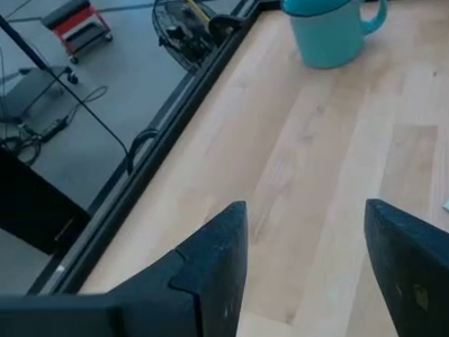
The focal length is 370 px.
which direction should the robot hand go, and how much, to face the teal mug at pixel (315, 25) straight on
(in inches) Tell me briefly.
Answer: That's 2.0 inches right and 1.7 inches up.
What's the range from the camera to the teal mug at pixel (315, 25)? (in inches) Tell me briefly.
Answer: 19.4 inches, roughly.
